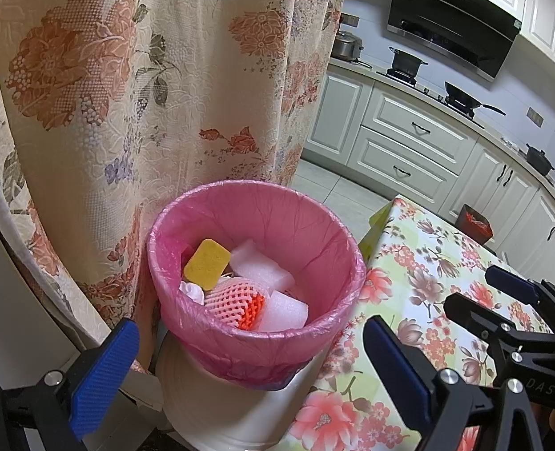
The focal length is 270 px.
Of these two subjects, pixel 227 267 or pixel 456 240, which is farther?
pixel 456 240

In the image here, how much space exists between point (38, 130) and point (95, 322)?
0.16 meters

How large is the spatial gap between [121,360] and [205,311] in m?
0.13

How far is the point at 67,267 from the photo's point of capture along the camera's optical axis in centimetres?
17.6

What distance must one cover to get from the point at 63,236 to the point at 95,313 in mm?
71

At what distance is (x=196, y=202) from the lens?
0.35m

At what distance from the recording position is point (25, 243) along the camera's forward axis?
11.5cm

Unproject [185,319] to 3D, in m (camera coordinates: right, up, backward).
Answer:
(-0.075, -0.077, -0.207)

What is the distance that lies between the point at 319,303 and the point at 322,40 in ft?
1.74

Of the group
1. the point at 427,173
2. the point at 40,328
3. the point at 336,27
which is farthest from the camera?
the point at 427,173

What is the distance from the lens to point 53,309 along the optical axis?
0.497 ft

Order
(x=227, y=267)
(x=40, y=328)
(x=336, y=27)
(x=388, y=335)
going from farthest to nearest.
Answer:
(x=336, y=27)
(x=227, y=267)
(x=40, y=328)
(x=388, y=335)

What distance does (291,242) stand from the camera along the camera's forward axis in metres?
0.42

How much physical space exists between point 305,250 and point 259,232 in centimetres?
7.9

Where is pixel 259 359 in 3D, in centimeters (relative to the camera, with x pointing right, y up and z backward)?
(-1.4, -12.1, -22.7)

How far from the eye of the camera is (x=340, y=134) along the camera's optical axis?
1757 mm

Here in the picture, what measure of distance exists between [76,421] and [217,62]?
0.34m

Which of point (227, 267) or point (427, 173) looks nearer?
point (227, 267)

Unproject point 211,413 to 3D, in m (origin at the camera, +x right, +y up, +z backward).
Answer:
(-0.089, -0.266, -0.315)

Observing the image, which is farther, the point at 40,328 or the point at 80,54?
the point at 40,328

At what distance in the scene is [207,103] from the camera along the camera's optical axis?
0.30m

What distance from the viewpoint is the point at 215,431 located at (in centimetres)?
29.9

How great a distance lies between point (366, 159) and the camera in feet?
5.79
